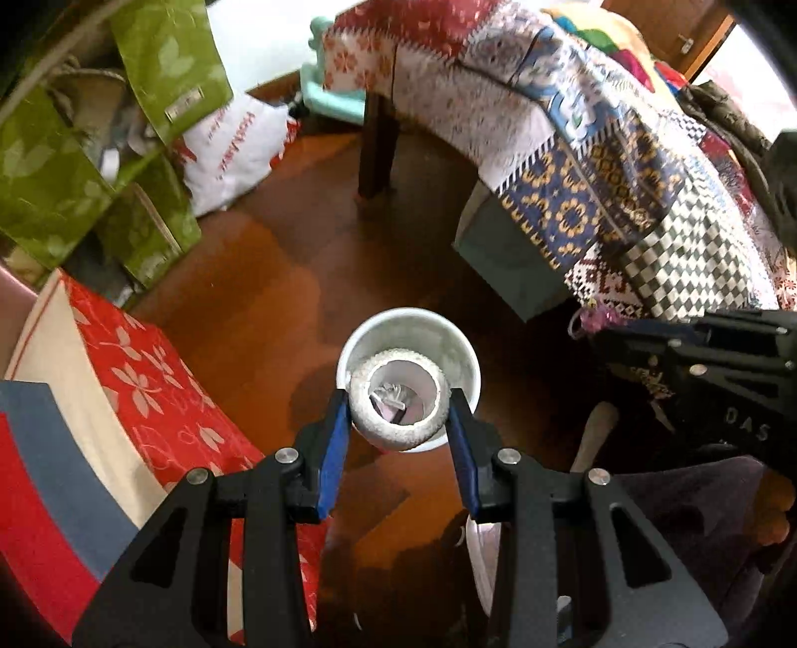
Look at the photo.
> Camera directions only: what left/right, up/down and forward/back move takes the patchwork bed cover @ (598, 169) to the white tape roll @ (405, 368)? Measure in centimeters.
21.8cm left, 18.5cm down, 13.4cm back.
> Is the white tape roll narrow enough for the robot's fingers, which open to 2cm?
No.
